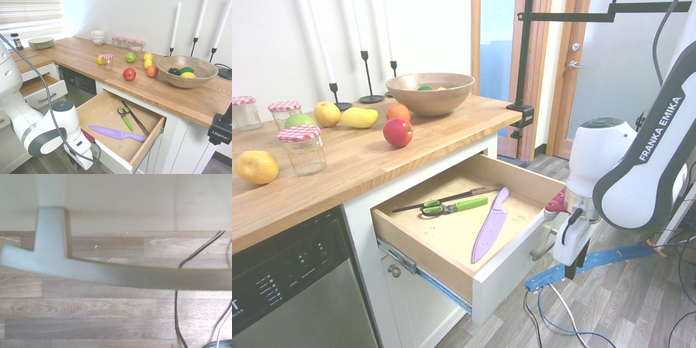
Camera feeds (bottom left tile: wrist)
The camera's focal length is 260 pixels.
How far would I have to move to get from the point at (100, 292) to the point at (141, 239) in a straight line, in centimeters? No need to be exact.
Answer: Approximately 21 centimeters.
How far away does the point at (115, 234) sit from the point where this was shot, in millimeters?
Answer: It's about 840 millimeters away.
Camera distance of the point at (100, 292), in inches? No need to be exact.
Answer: It's 33 inches away.
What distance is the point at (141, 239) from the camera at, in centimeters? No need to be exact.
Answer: 84 centimeters.
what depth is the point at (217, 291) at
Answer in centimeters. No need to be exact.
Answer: About 84 centimeters.
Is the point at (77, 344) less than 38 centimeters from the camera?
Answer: nope
